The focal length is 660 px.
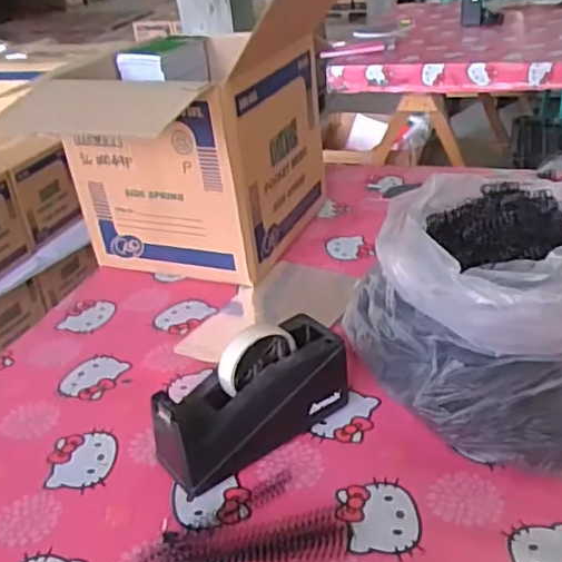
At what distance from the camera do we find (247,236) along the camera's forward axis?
0.967 metres

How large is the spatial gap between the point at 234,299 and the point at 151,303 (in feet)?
0.408

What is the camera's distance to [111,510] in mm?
650

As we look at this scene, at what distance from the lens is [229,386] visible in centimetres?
67.0

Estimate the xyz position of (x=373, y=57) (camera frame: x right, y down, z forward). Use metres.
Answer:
(0.349, -0.843, 2.486)

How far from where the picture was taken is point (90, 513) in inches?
25.63

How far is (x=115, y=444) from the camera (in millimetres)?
739

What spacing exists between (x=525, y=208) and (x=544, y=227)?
0.097ft

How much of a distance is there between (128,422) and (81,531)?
156 mm

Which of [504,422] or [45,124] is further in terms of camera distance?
[45,124]

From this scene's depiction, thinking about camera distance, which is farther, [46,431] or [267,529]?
[46,431]

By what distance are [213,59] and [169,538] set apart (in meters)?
0.867

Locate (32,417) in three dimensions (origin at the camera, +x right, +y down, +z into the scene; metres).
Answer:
(-0.294, 0.163, 0.795)

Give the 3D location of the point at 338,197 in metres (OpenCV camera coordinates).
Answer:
(0.113, -0.163, 1.282)

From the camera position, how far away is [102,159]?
1.026m

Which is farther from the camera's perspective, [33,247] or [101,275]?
[33,247]

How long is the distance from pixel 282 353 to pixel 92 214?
532mm

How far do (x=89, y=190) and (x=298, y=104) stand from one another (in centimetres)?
36.1

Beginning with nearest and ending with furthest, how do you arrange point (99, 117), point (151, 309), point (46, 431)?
point (46, 431), point (151, 309), point (99, 117)

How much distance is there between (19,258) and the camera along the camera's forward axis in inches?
97.22

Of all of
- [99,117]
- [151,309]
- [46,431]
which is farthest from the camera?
[99,117]

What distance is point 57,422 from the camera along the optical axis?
78.3cm

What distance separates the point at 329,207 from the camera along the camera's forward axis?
1.247 metres
